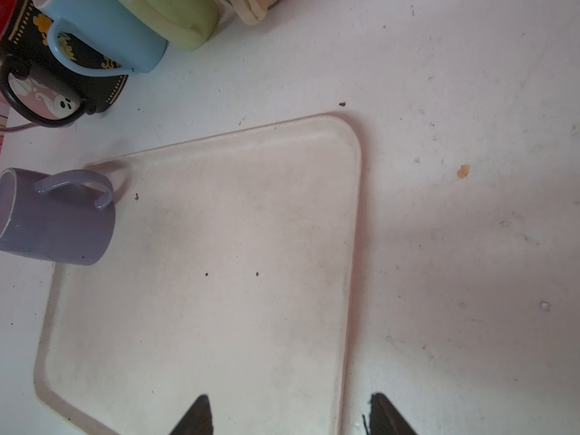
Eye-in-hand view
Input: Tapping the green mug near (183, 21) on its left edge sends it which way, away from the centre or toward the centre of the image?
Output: toward the centre
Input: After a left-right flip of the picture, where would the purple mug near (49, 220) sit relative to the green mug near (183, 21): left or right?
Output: right
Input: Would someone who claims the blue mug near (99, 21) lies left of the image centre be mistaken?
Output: no
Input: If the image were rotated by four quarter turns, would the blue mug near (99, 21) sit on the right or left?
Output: left
